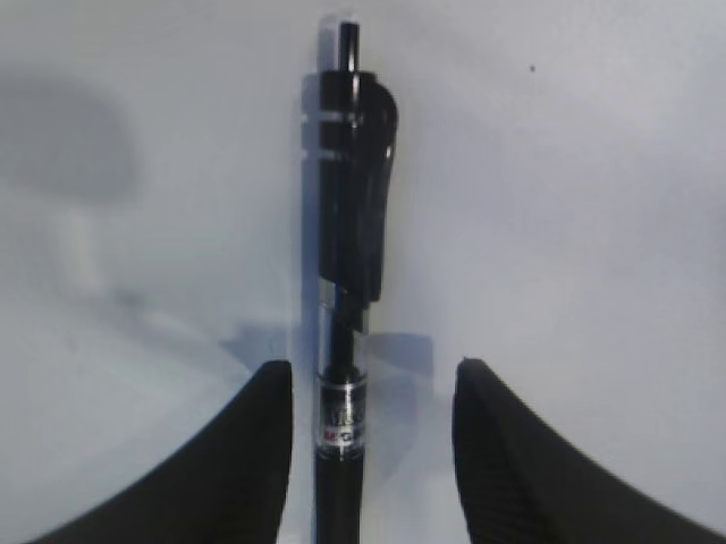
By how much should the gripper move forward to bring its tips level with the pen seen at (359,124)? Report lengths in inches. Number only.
0.3

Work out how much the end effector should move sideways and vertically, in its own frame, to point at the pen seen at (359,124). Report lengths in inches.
left: 0.1 / up: 2.3

